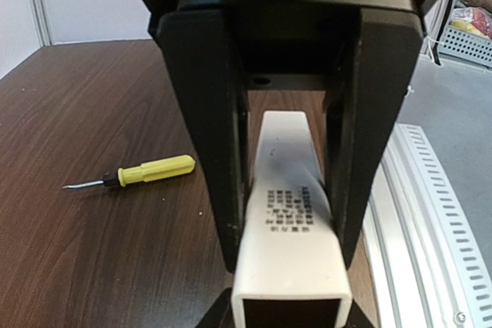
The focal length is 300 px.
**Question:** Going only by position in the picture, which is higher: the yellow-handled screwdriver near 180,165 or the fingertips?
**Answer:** In the picture, the yellow-handled screwdriver near 180,165 appears higher than the fingertips.

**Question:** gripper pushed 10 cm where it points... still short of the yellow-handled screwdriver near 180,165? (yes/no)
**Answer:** yes

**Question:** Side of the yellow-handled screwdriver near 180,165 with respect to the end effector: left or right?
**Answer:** Left, I think.

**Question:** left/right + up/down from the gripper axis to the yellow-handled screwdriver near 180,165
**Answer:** You'd move 10.8 cm left and 4.9 cm down.

